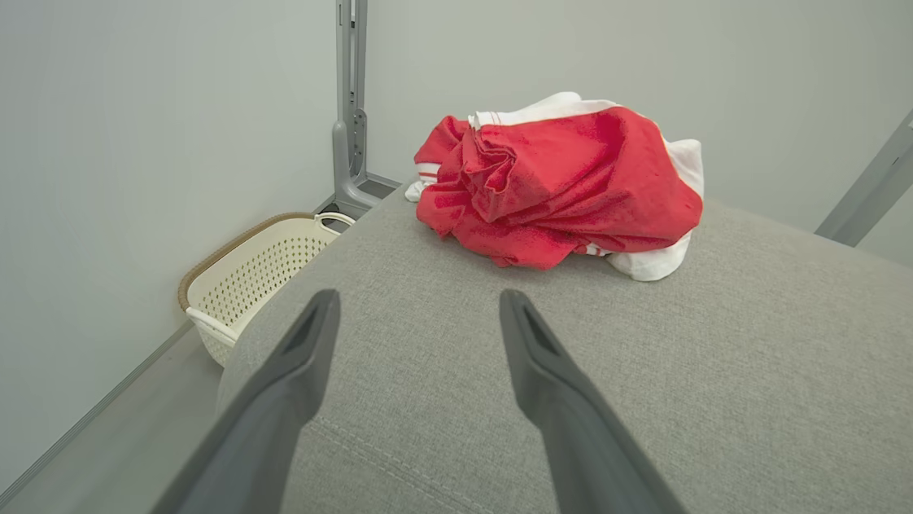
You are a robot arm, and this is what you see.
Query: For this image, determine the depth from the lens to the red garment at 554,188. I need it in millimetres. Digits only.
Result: 278
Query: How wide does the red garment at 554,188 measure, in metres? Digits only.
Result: 0.116
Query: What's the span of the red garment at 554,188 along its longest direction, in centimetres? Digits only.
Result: 20.3
